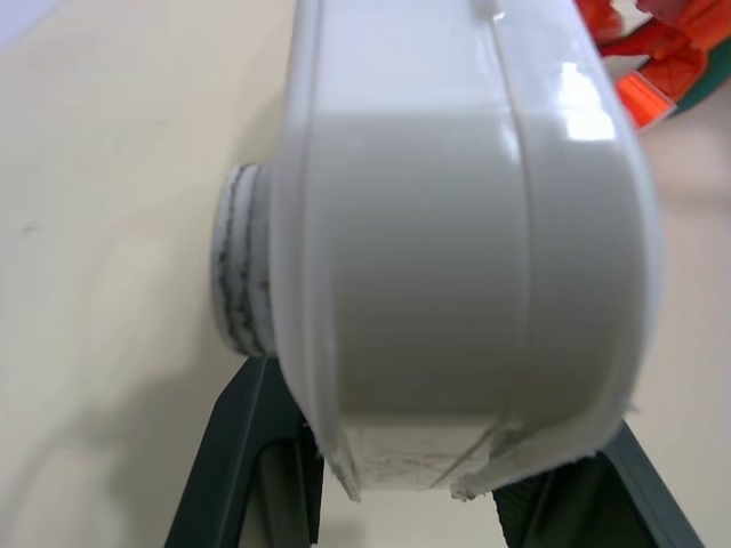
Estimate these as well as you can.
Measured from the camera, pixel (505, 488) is 3.0 inches away.
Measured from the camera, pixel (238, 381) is 2.8 inches away.
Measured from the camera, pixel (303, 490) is 2.6 inches away.
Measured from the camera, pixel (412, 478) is 3.0 inches away.
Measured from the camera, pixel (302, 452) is 2.5 inches away.
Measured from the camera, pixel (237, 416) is 2.6 inches away.
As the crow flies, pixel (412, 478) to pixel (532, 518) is 0.8 inches.
